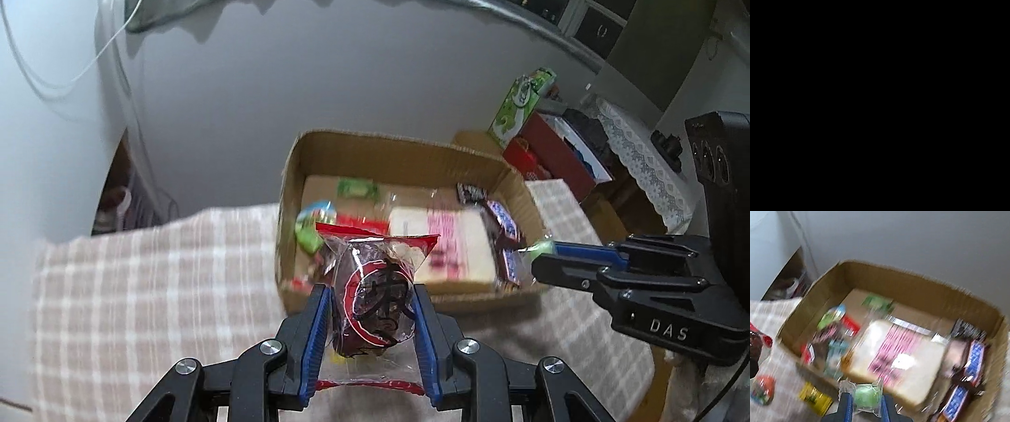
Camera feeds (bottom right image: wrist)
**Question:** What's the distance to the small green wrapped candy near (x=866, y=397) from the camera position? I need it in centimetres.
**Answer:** Maybe 11.4 centimetres.

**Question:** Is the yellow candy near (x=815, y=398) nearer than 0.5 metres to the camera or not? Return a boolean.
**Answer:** true

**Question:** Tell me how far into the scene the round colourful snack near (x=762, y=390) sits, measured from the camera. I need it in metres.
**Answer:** It's 0.235 metres away.

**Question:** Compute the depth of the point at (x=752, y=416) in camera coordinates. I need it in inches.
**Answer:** 8.8 inches from the camera.

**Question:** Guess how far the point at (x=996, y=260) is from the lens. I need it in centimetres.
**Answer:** Approximately 59.7 centimetres.

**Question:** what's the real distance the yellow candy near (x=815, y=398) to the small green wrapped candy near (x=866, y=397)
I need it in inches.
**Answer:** Best guess: 5.9 inches.

